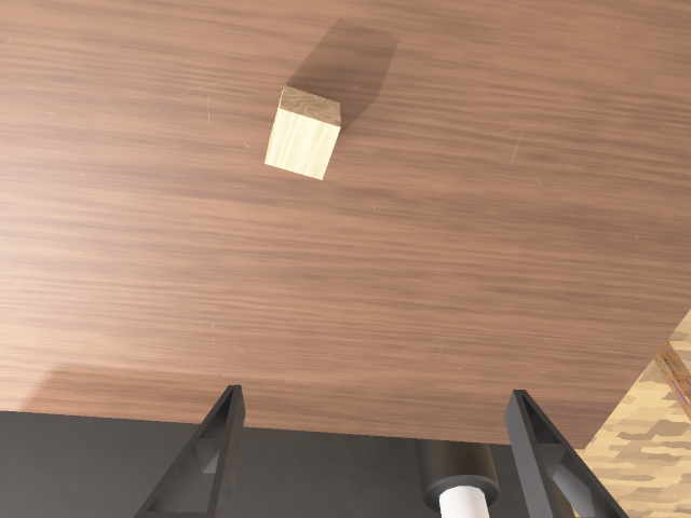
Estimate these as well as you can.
the block at <303, 133> depth: 30.6cm
distance from camera to the point at <388, 98>: 33.2cm
more distant of the point at <171, 407> / the point at <497, 290>: the point at <171, 407>
the point at <618, 382> depth from viewpoint: 51.3cm
